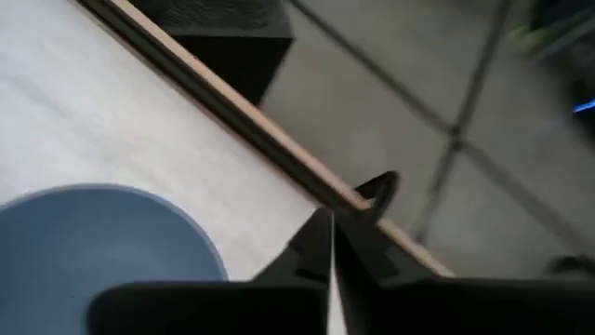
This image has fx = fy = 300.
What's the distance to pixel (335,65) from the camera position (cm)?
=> 168.8
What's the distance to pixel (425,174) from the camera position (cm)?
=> 169.1
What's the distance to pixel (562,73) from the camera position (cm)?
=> 260.8
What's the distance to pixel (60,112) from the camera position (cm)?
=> 30.1
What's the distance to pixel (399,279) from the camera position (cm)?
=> 5.7
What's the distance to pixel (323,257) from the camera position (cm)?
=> 6.7
